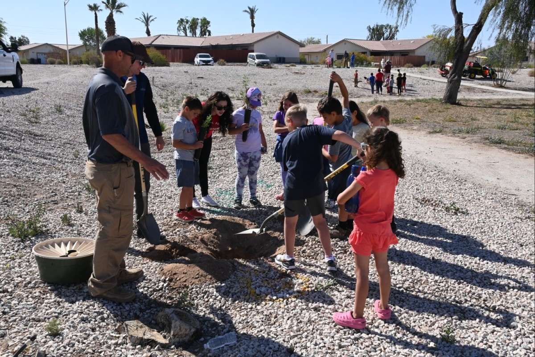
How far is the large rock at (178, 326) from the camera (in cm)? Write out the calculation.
Endpoints: (158, 322), (199, 322)
Real span: about 30.5 cm
Apparent span = 199 - 158 = 41 px
Focal length: about 440 px
Distance from the camera = focal length * real span / apparent span = 440 * 30.5 / 41 = 327.3 cm
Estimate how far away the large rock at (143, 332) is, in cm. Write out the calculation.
Endpoints: (127, 338), (168, 340)
Real span: about 29.9 cm
Apparent span = sqrt((168 - 127)^2 + (340 - 338)^2) = 41 px
Distance from the camera = focal length * real span / apparent span = 440 * 29.9 / 41 = 320.9 cm
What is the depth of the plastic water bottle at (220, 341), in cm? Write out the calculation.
Endpoints: (203, 347), (236, 336)
Real span: about 25.7 cm
Apparent span = sqrt((236 - 203)^2 + (347 - 336)^2) = 35 px
Distance from the camera = focal length * real span / apparent span = 440 * 25.7 / 35 = 323.1 cm
